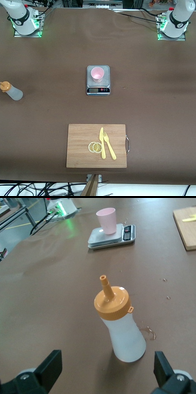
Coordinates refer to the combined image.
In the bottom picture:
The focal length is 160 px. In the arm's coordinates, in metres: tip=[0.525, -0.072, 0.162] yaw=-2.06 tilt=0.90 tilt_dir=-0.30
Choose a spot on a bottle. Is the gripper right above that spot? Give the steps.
Bottle: pixel (120, 328)
Spot straight below the gripper: (135, 391)
Offset right in the image ≈ 0.002 m
Offset up in the image ≈ 0.062 m
Image right, in the arm's axes = (cos(yaw), sin(yaw)) = (cos(-2.06), sin(-2.06)) = (-0.470, -0.883)
Image up, in the arm's axes = (-sin(yaw), cos(yaw)) = (0.883, -0.470)
Move = offset right × image right + offset up × image up = 0.002 × (-0.470, -0.883) + 0.062 × (0.883, -0.470) = (0.054, -0.031) m
Goal = tip + move = (0.525, -0.072) + (0.054, -0.031) = (0.579, -0.103) m
Length of the move = √(0.054² + (-0.031)²) = 0.062 m
Lined up (within 0.02 m)? 0.062 ≥ 0.02, so no
